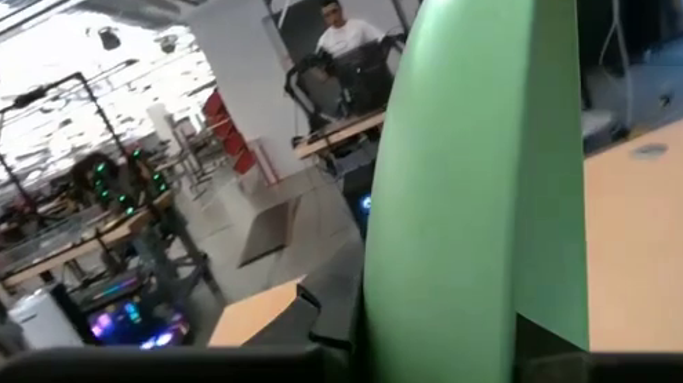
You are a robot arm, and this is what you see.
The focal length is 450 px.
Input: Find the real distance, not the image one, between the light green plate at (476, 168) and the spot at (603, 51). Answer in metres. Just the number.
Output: 3.93
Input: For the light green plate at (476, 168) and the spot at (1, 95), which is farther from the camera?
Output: spot at (1, 95)
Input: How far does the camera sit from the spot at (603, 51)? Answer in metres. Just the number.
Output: 3.31
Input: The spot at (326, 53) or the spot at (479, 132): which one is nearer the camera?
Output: spot at (479, 132)
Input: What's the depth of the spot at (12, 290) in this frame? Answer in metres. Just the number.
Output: 2.84
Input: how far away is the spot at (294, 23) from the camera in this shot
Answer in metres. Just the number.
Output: 3.44
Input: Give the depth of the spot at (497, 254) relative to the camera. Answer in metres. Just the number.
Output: 0.06
